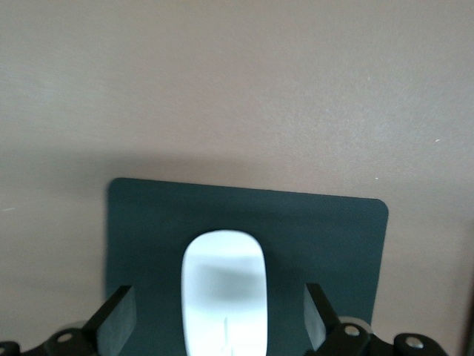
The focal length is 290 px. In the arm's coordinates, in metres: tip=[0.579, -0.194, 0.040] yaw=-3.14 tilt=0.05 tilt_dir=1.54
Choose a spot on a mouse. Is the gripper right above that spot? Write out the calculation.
Mouse: at (223, 271)
Going straight down, the gripper lands at: (224, 262)
Error right in the image ≈ -0.001 m
Error up in the image ≈ -0.006 m
Image right, in the arm's axes = (cos(yaw), sin(yaw)) = (cos(-3.14), sin(-3.14)) = (-1.000, -0.002)
Image up, in the arm's axes = (-sin(yaw), cos(yaw)) = (0.002, -1.000)
Move = error right · image right + error up · image up = -0.001 · (-1.000, -0.002) + (-0.006) · (0.002, -1.000) = (0.001, 0.006) m
Target = tip + move = (0.579, -0.194) + (0.001, 0.006) = (0.580, -0.188) m
Length of the move = √(0.001² + 0.006²) = 0.006 m
Lined up (within 0.02 m)? 0.006 < 0.02, so yes
